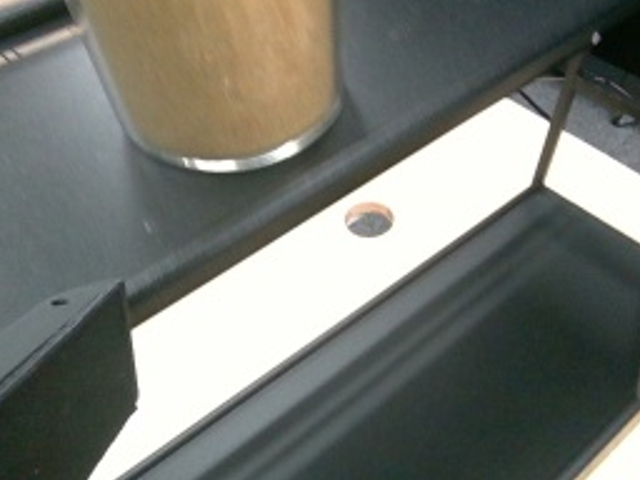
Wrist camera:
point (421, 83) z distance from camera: 21 cm
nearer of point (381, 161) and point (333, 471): point (381, 161)
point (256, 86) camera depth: 17 cm
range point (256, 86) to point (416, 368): 30 cm
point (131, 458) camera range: 39 cm
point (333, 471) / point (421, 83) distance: 27 cm
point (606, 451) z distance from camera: 37 cm
